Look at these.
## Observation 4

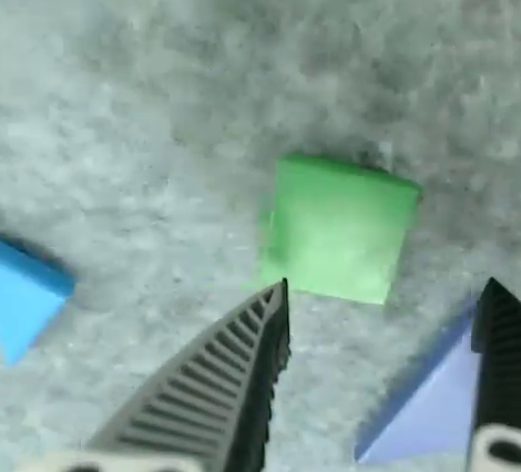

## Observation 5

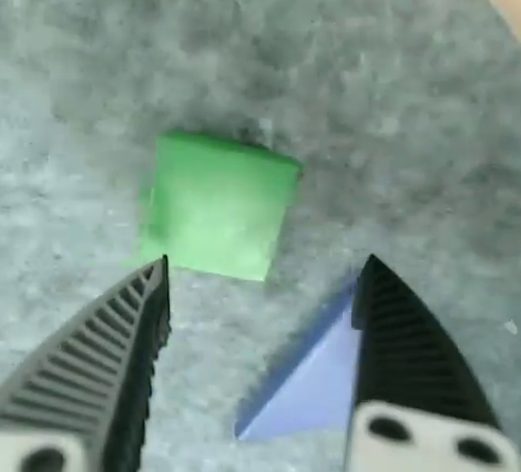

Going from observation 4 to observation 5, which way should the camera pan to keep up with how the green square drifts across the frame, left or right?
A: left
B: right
A
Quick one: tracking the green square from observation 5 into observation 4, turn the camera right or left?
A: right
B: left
A
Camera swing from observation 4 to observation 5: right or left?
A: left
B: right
B
